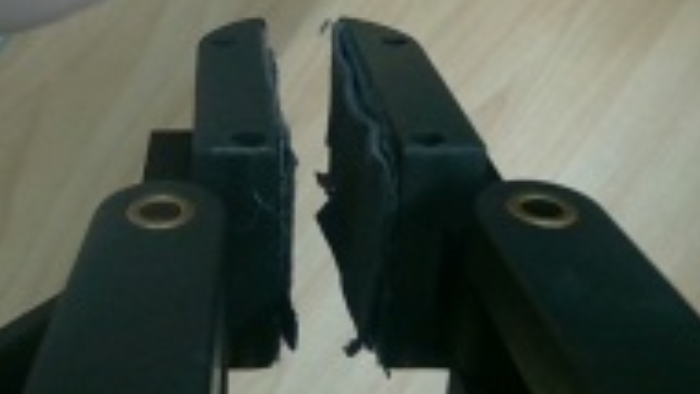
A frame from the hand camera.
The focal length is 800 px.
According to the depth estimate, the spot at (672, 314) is seven centimetres from the camera.
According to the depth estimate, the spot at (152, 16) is thirty-one centimetres from the camera.
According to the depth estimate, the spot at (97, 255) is seven centimetres from the camera.
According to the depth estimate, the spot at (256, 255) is nine centimetres from the camera.
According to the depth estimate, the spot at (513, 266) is seven centimetres from the camera.
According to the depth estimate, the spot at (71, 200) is twenty-nine centimetres from the camera.
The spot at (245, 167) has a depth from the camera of nine centimetres.
